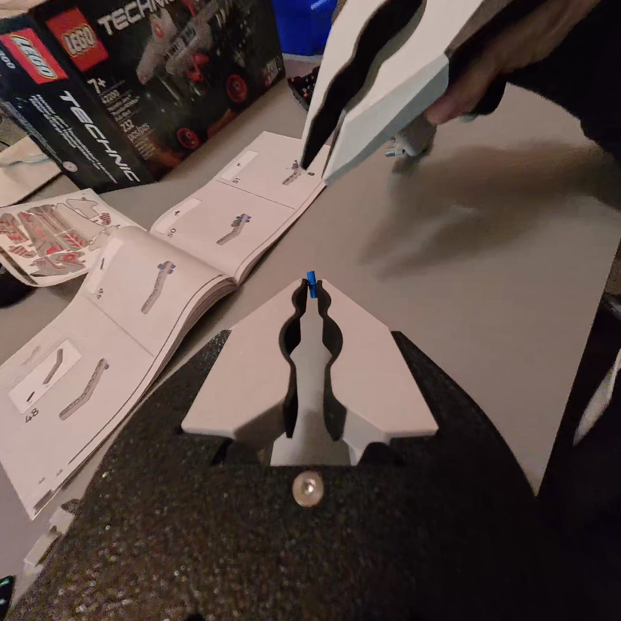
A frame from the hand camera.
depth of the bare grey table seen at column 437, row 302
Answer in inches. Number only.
7.3

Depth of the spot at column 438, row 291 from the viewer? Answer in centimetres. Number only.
19.0

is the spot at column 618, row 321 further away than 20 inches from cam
Nope

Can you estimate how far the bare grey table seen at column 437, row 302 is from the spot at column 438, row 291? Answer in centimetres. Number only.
0.9

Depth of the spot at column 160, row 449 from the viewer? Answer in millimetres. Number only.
60

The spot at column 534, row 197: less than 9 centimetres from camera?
Nope

